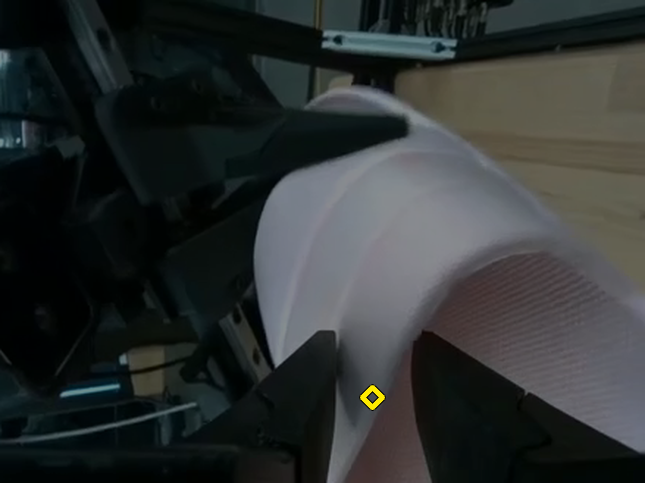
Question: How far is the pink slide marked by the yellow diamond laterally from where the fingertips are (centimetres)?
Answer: 0.2 left

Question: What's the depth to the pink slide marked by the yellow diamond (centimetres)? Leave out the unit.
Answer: 9.5

